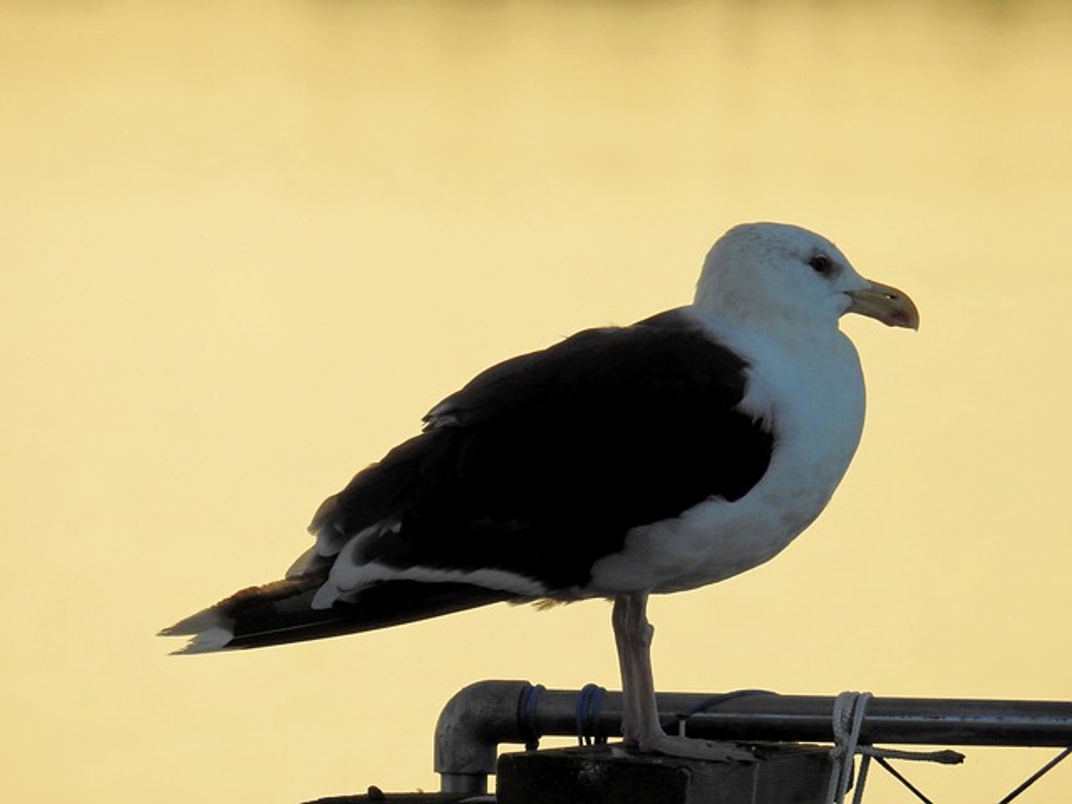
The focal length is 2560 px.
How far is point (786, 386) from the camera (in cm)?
199.4
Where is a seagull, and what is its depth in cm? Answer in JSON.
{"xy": [603, 471], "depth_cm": 196.2}
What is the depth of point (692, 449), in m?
1.97
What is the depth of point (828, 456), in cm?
198.0
